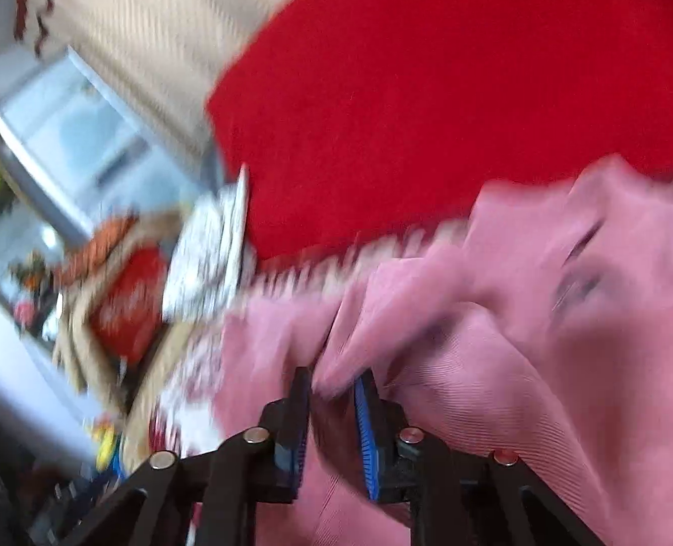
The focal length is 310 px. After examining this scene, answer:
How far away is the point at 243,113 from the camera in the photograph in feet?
2.145

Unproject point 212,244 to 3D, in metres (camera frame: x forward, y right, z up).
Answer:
(0.697, -0.295, 0.071)

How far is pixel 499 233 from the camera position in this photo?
8.95 inches

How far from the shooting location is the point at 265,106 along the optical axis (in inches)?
23.32

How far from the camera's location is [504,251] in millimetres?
217

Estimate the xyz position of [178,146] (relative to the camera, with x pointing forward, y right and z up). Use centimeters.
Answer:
(110.9, -65.9, 54.4)

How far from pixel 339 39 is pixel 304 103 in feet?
0.469

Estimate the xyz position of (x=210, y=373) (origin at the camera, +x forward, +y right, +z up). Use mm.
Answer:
(467, -210, -166)

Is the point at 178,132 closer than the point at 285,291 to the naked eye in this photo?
No

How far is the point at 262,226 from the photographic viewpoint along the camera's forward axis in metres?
0.686

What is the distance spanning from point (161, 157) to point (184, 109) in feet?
0.748

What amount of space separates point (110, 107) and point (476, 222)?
1.404 meters

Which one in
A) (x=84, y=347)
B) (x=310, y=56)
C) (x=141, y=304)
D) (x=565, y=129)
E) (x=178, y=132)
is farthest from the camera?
(x=178, y=132)

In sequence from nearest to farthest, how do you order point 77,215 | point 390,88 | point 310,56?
point 390,88 < point 310,56 < point 77,215

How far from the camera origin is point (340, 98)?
46.4 cm

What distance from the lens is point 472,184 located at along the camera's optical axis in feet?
1.188

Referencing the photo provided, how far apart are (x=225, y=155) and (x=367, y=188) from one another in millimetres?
490

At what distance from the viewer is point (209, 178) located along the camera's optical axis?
1.060 m

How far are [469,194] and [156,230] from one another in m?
0.761

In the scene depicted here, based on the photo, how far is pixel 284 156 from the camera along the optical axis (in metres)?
0.593

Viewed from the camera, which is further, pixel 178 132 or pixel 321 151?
pixel 178 132

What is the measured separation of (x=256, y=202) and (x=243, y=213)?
44 mm

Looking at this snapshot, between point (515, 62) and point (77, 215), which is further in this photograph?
point (77, 215)
